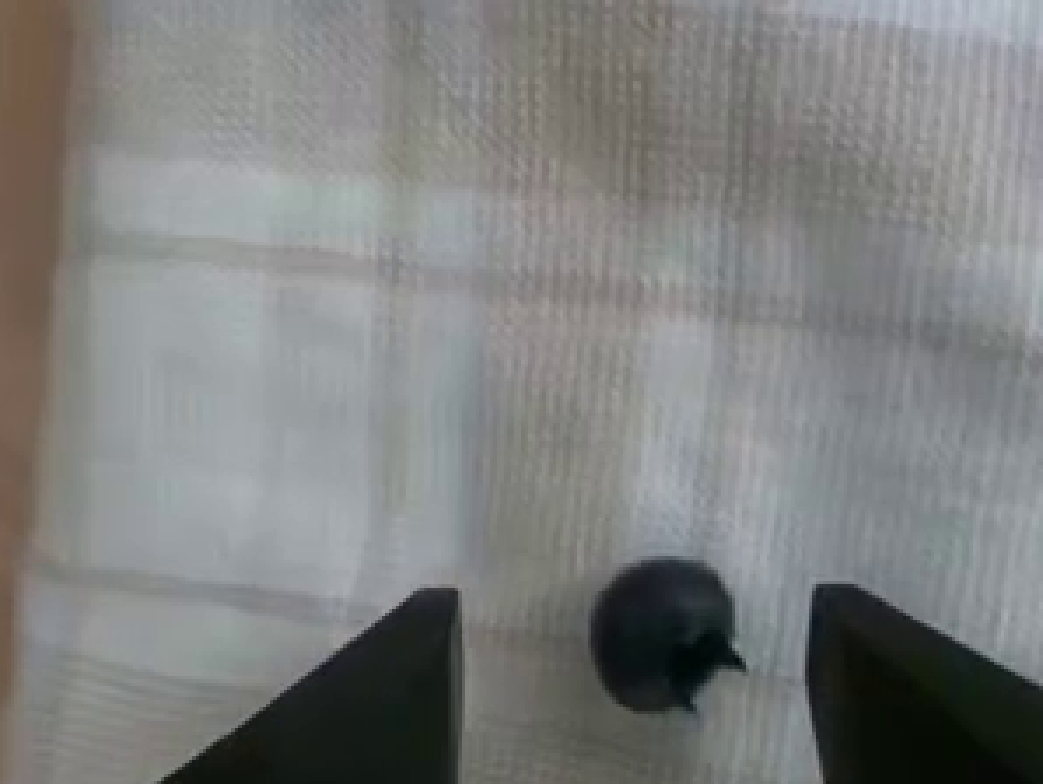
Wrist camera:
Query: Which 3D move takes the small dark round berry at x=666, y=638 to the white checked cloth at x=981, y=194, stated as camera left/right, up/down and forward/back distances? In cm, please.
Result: 3.1 right, 4.4 up and 0.0 back
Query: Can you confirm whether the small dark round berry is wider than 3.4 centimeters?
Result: No
